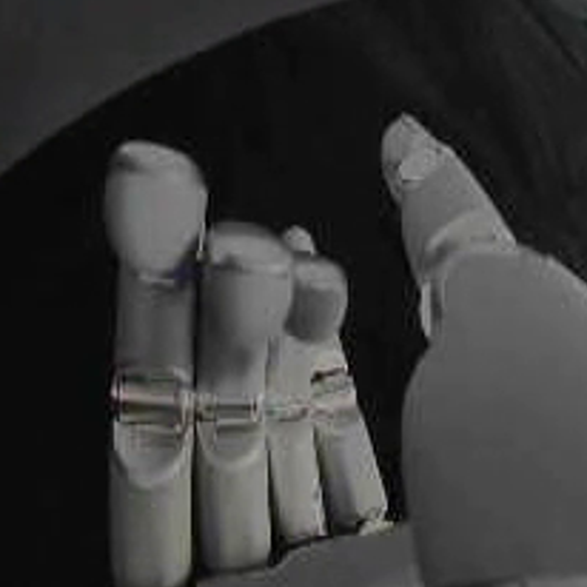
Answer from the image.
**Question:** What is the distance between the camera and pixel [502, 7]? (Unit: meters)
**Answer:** 0.999 meters

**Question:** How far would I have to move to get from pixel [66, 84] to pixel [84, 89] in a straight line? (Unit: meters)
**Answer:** 0.015 meters

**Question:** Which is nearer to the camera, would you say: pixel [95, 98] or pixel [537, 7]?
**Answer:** pixel [95, 98]

